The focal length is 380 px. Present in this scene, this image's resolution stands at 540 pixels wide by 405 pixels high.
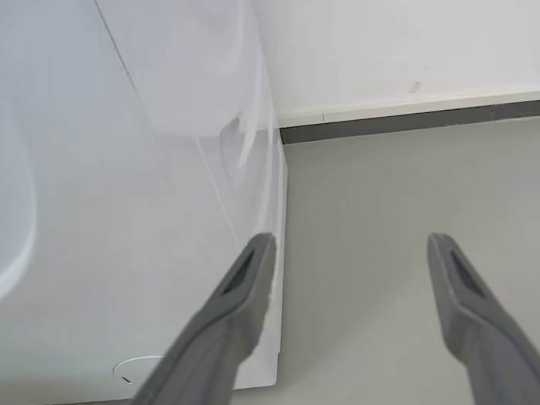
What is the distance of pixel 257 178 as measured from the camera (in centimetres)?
54.0

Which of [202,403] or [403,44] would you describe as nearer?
[202,403]

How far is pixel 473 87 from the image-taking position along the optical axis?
0.81 metres

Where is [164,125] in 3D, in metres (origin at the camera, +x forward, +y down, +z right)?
(0.258, -0.048, -0.064)

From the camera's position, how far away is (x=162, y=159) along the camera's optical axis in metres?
0.26

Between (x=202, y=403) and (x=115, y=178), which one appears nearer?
(x=202, y=403)

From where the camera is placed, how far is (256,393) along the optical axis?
51.5cm

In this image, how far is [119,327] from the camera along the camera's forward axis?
391mm

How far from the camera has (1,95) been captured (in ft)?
0.77

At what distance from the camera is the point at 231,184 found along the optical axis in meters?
0.40

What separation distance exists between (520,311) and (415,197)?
0.981ft

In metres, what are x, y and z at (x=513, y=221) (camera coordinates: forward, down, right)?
(0.628, 0.032, 0.439)

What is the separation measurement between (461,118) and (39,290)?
871mm

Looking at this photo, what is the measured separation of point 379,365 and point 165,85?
17.19 inches

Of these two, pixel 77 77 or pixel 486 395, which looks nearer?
pixel 486 395

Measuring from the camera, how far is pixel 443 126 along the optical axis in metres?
0.89

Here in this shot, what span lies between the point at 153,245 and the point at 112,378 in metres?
0.26
